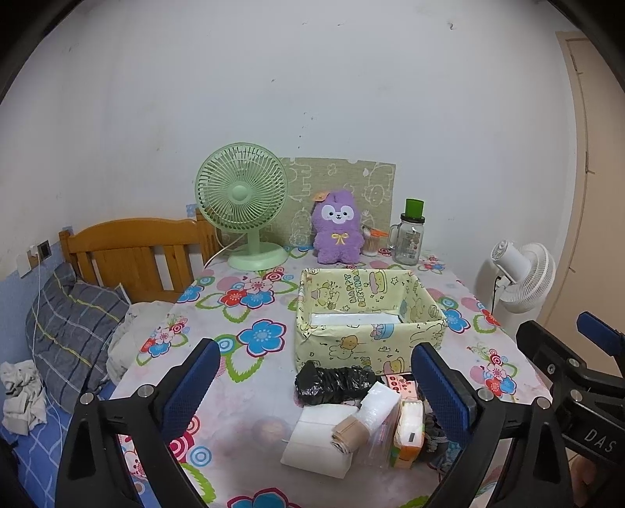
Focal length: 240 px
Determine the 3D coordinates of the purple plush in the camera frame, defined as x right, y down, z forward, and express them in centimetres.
(6.6, -8.6, 63.8)
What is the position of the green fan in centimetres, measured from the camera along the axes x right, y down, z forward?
(-15.7, -19.0, 47.5)
